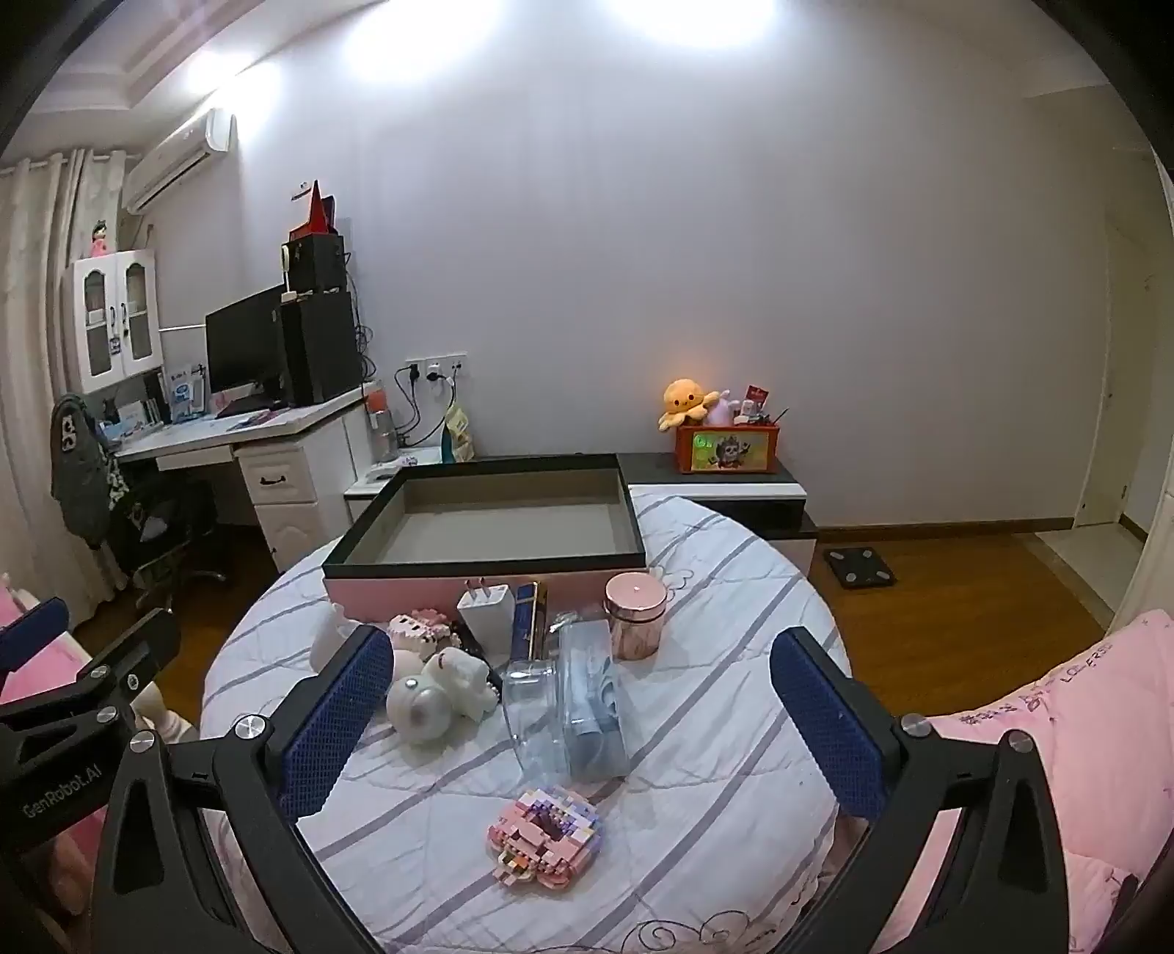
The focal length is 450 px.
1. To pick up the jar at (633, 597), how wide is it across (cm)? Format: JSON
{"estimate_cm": 4.0}
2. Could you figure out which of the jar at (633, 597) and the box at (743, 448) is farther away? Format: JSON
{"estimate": "box"}
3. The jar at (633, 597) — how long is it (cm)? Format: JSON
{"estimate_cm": 6.5}
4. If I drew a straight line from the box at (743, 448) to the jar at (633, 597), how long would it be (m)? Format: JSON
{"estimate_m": 1.189}
